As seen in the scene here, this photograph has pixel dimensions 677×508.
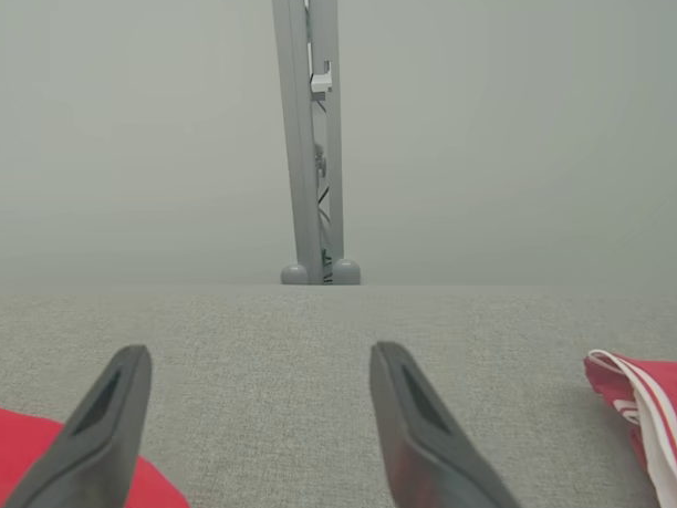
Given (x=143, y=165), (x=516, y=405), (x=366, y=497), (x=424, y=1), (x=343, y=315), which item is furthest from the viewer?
(x=143, y=165)

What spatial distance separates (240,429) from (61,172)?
59.0cm

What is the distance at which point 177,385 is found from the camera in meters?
0.335

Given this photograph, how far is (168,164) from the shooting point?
2.372 feet

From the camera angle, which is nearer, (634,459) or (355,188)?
(634,459)

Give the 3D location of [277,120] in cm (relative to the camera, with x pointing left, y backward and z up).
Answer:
(7.9, -69.4, 16.5)

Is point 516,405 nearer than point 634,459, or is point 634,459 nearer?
point 634,459

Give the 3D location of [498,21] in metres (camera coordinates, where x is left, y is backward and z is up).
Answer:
(-0.165, -0.641, 0.245)

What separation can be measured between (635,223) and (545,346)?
42.8 centimetres

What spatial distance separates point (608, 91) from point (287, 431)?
1.835 feet

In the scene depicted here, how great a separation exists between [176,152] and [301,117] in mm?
170

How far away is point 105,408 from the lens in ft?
0.268

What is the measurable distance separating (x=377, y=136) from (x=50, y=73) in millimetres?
423

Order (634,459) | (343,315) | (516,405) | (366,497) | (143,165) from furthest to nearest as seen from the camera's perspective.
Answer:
(143,165), (343,315), (516,405), (634,459), (366,497)

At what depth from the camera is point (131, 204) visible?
750 mm

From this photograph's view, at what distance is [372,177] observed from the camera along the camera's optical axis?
729 millimetres

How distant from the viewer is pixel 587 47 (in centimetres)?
64.7

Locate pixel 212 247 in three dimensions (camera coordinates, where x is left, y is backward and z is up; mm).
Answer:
(182, -774, 10)

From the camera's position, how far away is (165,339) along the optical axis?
0.388 metres

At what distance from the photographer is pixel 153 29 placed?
25.59 inches

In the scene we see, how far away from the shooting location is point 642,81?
0.659 m

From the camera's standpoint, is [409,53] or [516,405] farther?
[409,53]

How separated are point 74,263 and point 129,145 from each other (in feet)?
0.729
